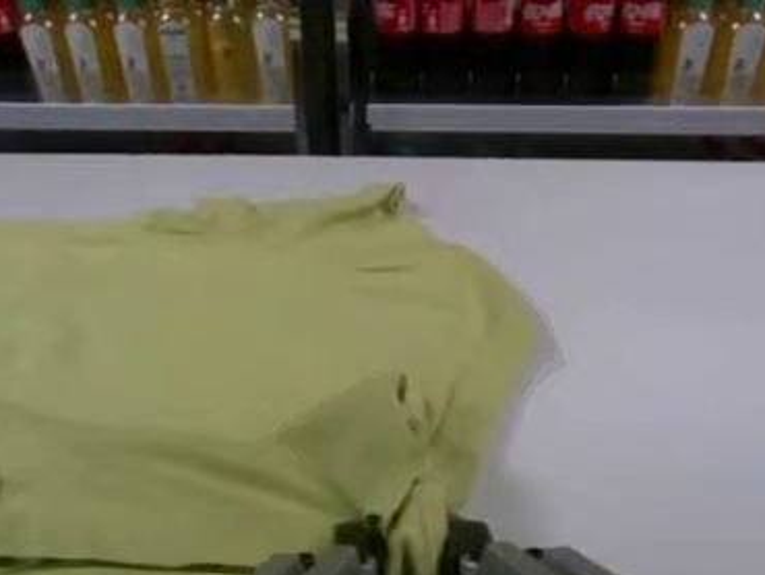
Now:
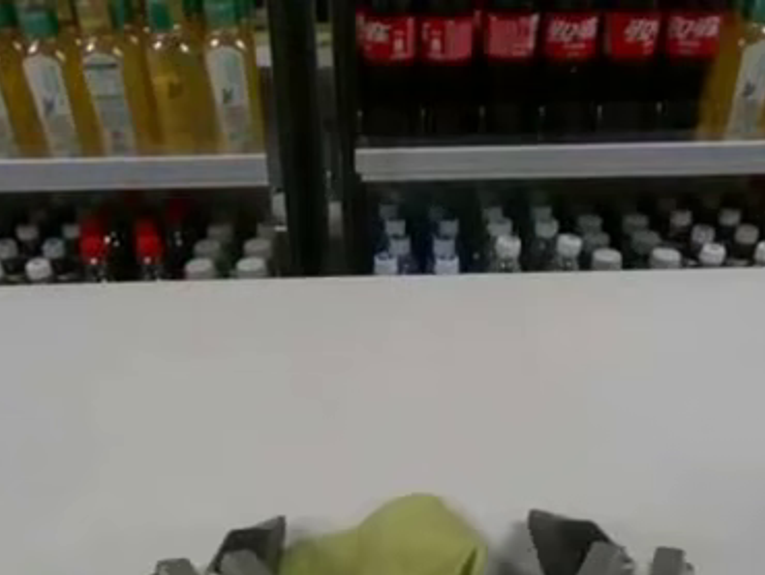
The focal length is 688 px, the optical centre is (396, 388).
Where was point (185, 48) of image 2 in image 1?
[237, 19]
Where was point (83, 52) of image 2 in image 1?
[159, 21]
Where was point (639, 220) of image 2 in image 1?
hidden
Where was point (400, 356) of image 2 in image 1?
[340, 193]
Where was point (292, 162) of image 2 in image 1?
[317, 113]
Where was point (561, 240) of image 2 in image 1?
hidden
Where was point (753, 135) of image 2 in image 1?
[695, 102]
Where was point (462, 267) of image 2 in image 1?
hidden
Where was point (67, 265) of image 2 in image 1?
hidden
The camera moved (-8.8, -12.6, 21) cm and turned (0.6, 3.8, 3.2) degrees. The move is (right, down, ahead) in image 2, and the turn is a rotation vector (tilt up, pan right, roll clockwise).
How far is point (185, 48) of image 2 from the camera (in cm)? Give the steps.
In image 1: (237, 19)
Lens distortion: small
Corrected for the turn = (237, 19) rotated by (-0.6, -3.8, -3.2) degrees = (169, 32)
Parallax in x = 169 - 185 = -16 px
Pixels from centre = 169 - 396 = -227 px
Depth = (focal length * move right - pixels from centre * move ahead) / parallax = (688 * (-8.8) - (-227) * 21) / (-16) = (-6054.4 - (-4767)) / (-16) = -1287.4 / (-16) = 80.5 cm
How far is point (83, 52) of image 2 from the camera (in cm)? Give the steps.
In image 1: (159, 21)
Lens distortion: small
Corrected for the turn = (159, 21) rotated by (-0.6, -3.8, -3.2) degrees = (88, 36)
Parallax in y = 36 - 52 = -16 px
Pixels from centre = 36 - 388 = -352 px
Depth = (focal length * move down - pixels from centre * move ahead) / parallax = (688 * (-12.6) - (-352) * 21) / (-16) = (-8668.8 - (-7392)) / (-16) = -1276.8 / (-16) = 79.8 cm
